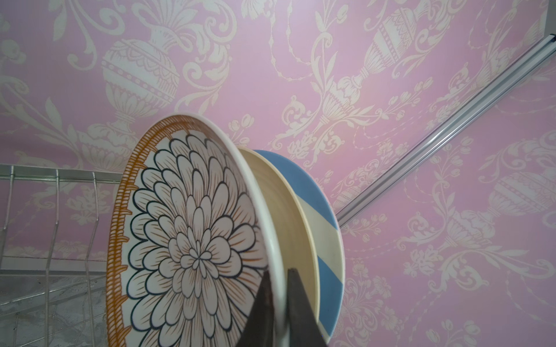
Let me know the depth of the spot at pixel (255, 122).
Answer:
34.7 cm
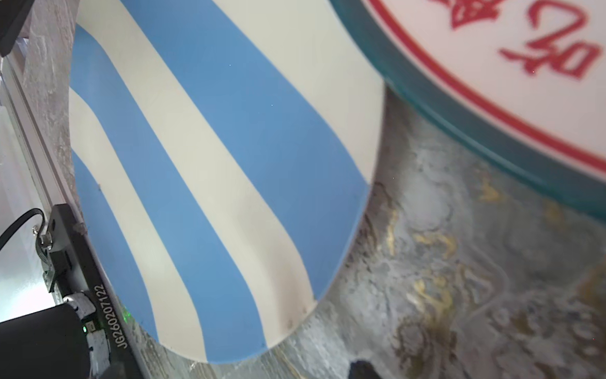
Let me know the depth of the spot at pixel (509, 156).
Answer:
6.9 cm
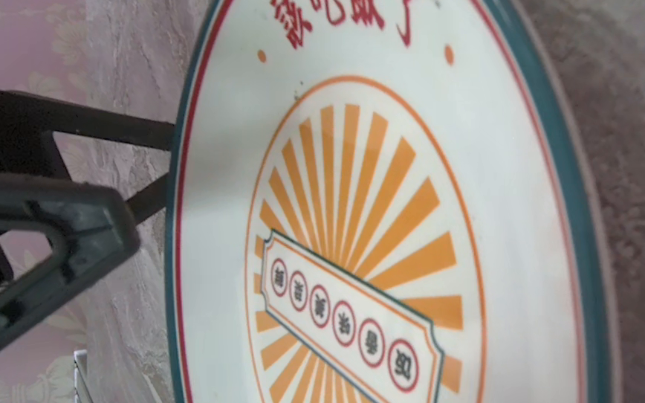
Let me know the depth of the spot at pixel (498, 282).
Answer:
9.1 cm
